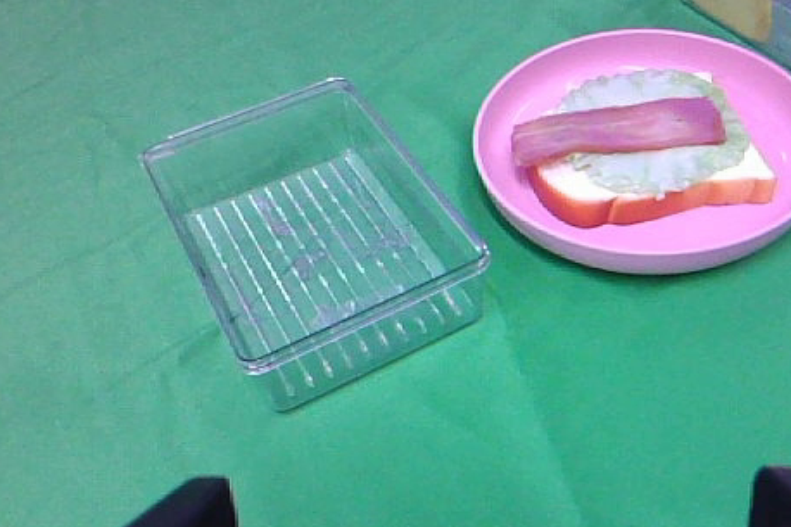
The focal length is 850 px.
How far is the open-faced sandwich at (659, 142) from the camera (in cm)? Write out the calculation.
Real span ≈ 13.9 cm
Edge pixels: (516, 165), (745, 129)
Span in pixels = √((745 − 516)² + (165 − 129)²) = 232 px
Distance from the camera = focal length × real span / span in pixels = 850 × 13.9 / 232 = 50.9 cm
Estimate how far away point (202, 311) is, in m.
0.479
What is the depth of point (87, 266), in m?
0.507
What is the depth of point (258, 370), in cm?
39.3
